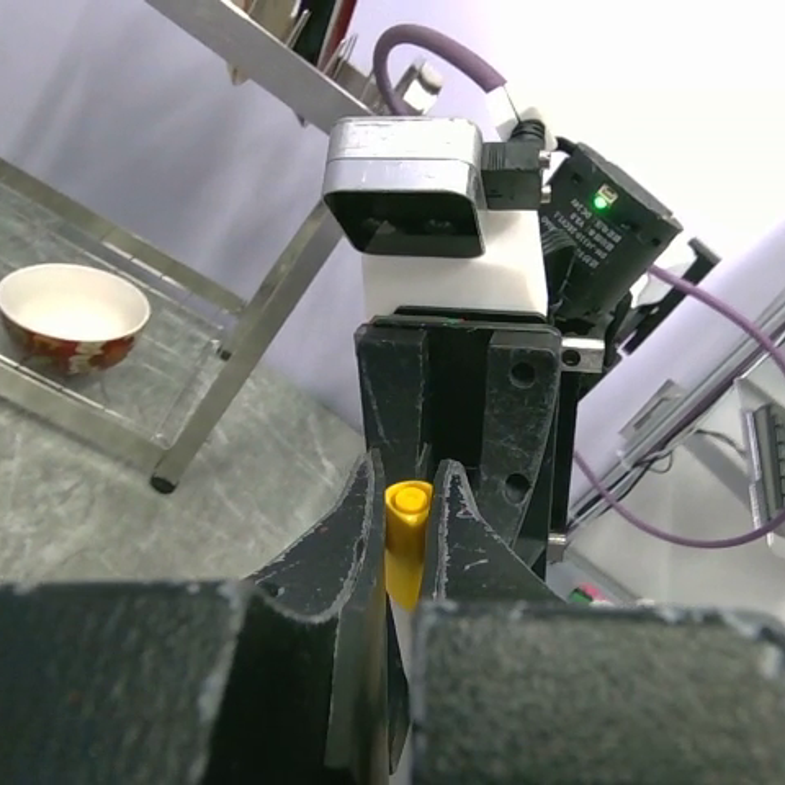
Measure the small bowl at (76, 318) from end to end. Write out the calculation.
Physical span ≈ 11.5 cm
Opposite edges: (1, 282), (133, 344)
Span in the image = sqrt((133 - 1)^2 + (344 - 282)^2) = 146 px
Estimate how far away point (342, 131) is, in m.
0.166
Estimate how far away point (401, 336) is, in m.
0.190
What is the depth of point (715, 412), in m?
0.846
